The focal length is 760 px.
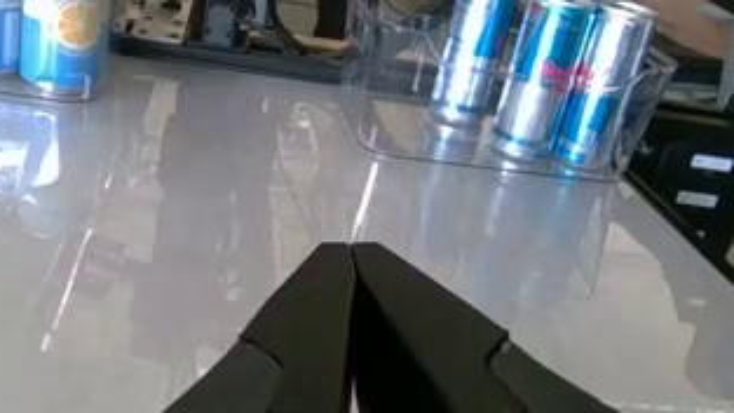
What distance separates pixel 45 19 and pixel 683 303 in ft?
1.642

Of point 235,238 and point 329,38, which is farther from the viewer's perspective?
point 329,38

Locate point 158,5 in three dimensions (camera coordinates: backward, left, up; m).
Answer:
(-0.769, 0.221, 0.211)

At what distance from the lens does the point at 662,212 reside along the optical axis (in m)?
0.633

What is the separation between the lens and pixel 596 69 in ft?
2.159

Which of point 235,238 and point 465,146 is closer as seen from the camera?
point 235,238

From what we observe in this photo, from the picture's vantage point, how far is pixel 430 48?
0.740 metres

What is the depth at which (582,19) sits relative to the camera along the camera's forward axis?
2.115 ft

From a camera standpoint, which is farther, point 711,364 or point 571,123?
point 571,123

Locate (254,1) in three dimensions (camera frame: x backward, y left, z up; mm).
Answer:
(-735, 113, 204)

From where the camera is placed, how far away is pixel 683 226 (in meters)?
0.625

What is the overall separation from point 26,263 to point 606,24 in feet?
1.609

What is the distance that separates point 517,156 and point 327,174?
218 millimetres

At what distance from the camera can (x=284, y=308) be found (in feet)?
0.272

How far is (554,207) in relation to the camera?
592 mm

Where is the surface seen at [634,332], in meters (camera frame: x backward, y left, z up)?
(-0.450, -0.148, -0.069)

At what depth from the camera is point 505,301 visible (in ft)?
1.500

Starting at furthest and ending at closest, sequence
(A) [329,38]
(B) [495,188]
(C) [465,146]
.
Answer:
1. (A) [329,38]
2. (C) [465,146]
3. (B) [495,188]

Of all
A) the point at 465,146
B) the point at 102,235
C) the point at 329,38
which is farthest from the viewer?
the point at 329,38

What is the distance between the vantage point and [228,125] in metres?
0.579

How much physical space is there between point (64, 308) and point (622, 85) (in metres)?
0.501

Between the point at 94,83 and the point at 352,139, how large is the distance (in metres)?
0.221

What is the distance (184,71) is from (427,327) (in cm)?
62.9
